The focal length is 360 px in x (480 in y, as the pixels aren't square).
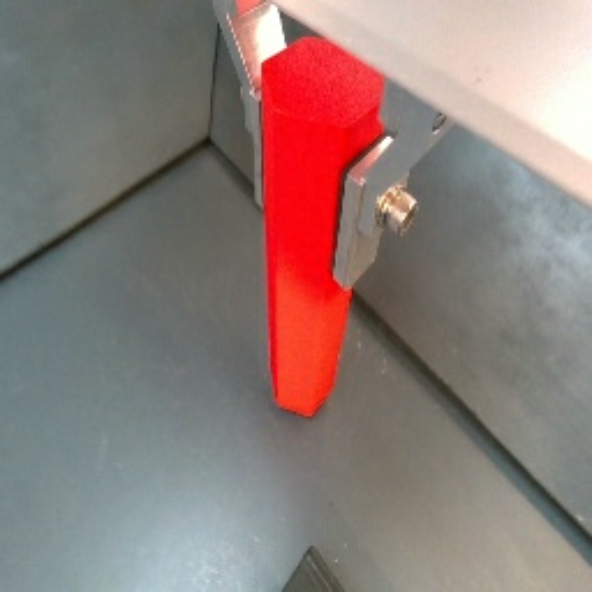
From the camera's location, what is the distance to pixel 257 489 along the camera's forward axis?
0.209m

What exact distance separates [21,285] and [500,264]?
32.8 centimetres

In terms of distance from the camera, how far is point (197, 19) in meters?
0.322

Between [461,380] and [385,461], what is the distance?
0.062 m

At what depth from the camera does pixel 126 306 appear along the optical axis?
0.851 ft

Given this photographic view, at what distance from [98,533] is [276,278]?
144mm

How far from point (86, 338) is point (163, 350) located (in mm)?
53

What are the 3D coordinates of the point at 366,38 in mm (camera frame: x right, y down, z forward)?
(16, -41, 74)

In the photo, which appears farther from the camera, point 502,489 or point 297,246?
point 502,489

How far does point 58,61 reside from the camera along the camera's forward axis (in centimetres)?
26.7

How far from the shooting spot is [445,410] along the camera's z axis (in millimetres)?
236

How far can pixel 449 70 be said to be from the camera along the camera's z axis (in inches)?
2.65

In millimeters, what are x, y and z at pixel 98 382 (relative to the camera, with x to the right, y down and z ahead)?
(-123, 41, 233)

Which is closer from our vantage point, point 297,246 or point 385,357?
point 297,246

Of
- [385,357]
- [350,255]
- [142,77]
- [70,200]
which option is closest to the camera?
[350,255]

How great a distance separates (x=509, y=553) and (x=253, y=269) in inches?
8.31

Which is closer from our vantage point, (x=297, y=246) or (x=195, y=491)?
(x=297, y=246)

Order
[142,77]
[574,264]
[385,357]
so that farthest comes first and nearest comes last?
[142,77] → [385,357] → [574,264]

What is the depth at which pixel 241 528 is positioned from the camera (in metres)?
0.199

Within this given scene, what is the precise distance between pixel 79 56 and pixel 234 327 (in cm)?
19.7

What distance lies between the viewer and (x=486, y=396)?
0.722ft

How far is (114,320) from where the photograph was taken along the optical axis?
0.254m

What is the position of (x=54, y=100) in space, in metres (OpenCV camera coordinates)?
(-0.175, -0.111, 0.268)
